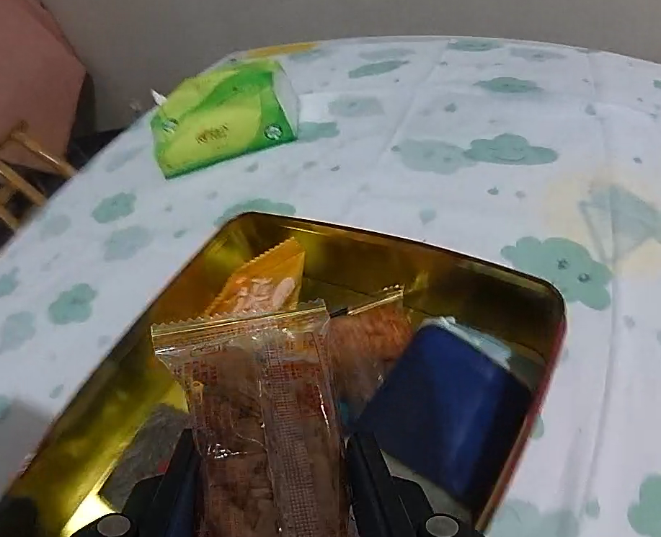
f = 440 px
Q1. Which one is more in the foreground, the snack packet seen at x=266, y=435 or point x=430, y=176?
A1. The snack packet seen at x=266, y=435.

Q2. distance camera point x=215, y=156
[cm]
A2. 39.5 centimeters.

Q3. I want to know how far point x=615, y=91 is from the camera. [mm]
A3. 349 millimeters.

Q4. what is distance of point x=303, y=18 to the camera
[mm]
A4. 1267 millimeters.

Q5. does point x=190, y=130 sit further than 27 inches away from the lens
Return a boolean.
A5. False

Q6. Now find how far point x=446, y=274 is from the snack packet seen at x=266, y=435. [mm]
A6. 120 millimeters.

